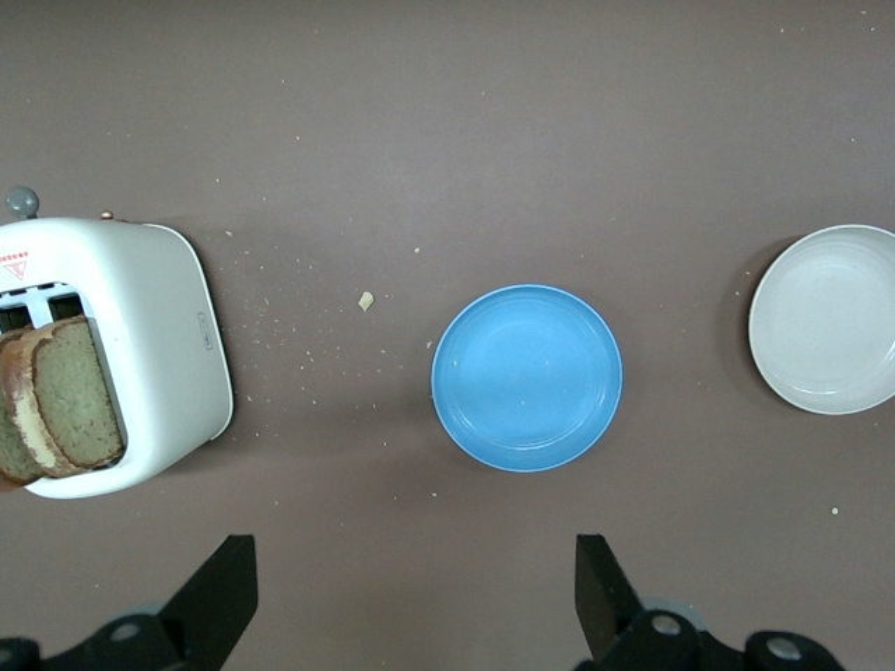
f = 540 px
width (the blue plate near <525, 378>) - 7.9 inches
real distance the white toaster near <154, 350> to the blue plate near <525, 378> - 13.8 inches
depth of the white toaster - 17.3 inches
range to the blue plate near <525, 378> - 22.8 inches
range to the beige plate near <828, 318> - 22.2 inches
